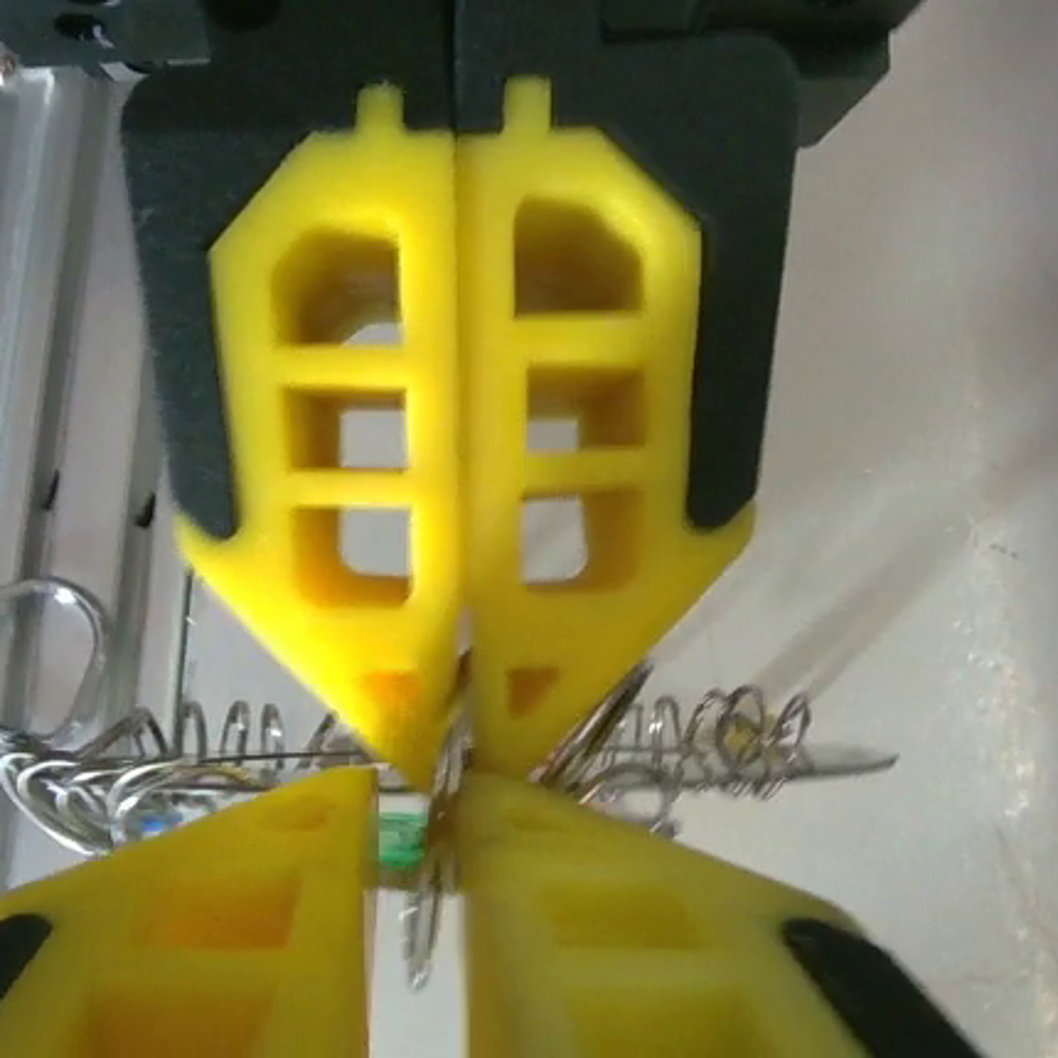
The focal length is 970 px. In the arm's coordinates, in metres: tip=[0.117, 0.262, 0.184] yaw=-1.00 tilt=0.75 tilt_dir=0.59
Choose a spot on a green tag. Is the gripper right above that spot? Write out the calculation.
Green tag: at (404, 840)
Going straight down, the gripper lands at: (423, 772)
Offset right in the image ≈ -0.001 m
Offset up in the image ≈ -0.002 m
Image right, in the arm's axes = (cos(yaw), sin(yaw)) = (cos(-1.00), sin(-1.00)) = (0.540, -0.841)
Image up, in the arm's axes = (-sin(yaw), cos(yaw)) = (0.841, 0.540)
Move = offset right * image right + offset up * image up = -0.001 * (0.540, -0.841) + (-0.002) * (0.841, 0.540) = (-0.002, 0.000) m
New position = tip + move = (0.117, 0.262) + (-0.002, 0.000) = (0.115, 0.262) m
Length of the move = sqrt((-0.002)^2 + 0.000^2) = 0.002 m
Lined up (within 0.02 m)? 0.002 < 0.02, so yes
